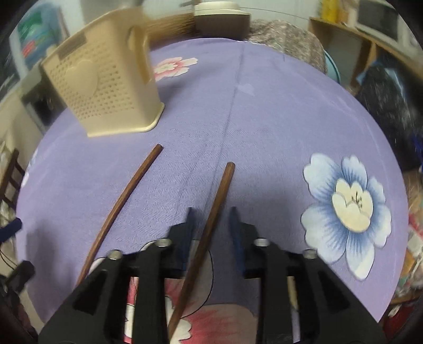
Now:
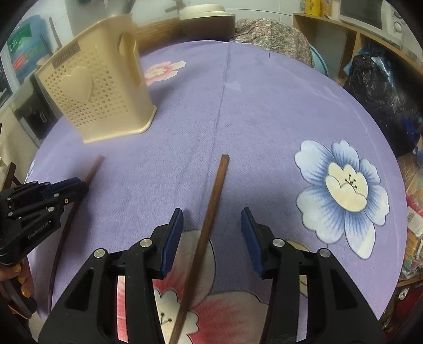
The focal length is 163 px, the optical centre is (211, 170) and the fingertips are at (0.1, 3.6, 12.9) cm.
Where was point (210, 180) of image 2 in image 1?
[214, 189]
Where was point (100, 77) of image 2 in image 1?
[106, 71]
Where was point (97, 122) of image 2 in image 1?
[102, 117]
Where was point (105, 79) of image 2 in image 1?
[111, 73]
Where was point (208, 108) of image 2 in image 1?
[218, 111]
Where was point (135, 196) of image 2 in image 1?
[136, 199]
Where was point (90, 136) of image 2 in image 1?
[94, 130]
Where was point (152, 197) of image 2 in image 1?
[154, 201]
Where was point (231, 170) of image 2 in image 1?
[237, 180]
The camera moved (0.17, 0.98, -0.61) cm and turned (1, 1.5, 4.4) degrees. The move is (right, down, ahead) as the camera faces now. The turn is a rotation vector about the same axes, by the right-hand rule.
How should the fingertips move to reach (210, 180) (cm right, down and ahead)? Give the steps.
Match in image 1: (214, 189)
Lens distortion: small
Corrected for the turn = (214, 189) rotated by (-1, -1.5, -4.4) degrees = (211, 192)
Disparity in y = 192 - 180 = 12 px
Pixels from centre = 192 - 170 = 22 px
Depth = (focal length × move down - pixels from centre × move ahead) / disparity = (163 × 0.98 - 22 × (-0.61)) / 12 = (159.74 - (-13.42)) / 12 = 173.16 / 12 = 14.4 cm
Right of the camera = (x - centre x) × depth / focal length = (210 - 211) × 14.4 / 163 = -0.1 cm
Down from the camera = (y - centre y) × depth / focal length = (180 - 170) × 14.4 / 163 = 0.9 cm
From the fingertips = (right, down, depth) - fingertips = (-0.1, 0.9, 14.4) - (0.1, 3.6, 12.9) = (-0.2, -2.7, 1.5) cm
Between the fingers? no
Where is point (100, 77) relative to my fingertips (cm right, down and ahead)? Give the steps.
Match in image 1: (106, 71)
Lens distortion: too large to triangulate
Depth by eye ≈ 12.2 cm
Right of the camera ≈ -12.0 cm
Down from the camera ≈ -10.0 cm
From the fingertips = (right, down, depth) - fingertips = (-12.0, -10.0, 12.2) - (0.1, 3.6, 12.9) = (-12.1, -13.6, -0.7) cm
Between the fingers? no
